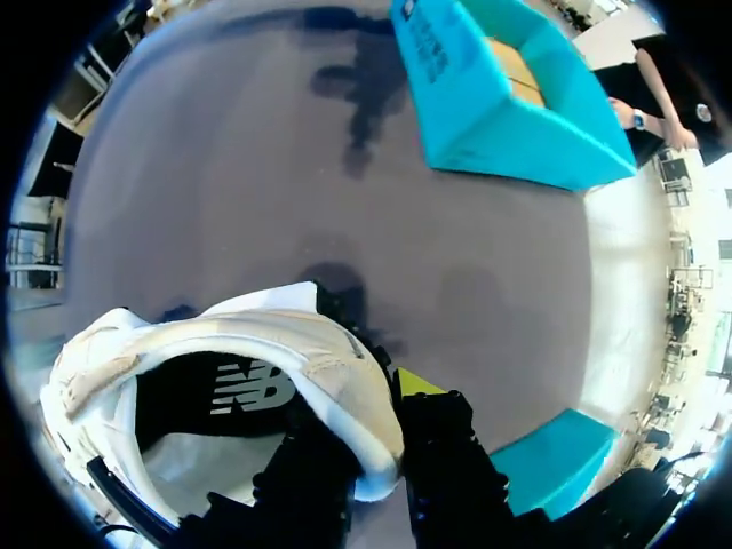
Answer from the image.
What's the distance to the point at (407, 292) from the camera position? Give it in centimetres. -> 23.9 centimetres.
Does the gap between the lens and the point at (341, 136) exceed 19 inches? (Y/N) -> N.
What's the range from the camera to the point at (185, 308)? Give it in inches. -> 7.4 inches.
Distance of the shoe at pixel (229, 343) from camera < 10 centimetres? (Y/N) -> Y.
